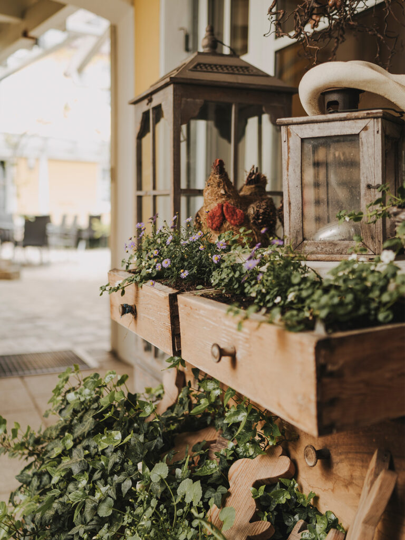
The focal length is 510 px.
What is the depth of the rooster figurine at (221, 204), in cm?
143.4
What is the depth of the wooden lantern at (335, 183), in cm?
106.6
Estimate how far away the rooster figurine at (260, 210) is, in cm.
147.7
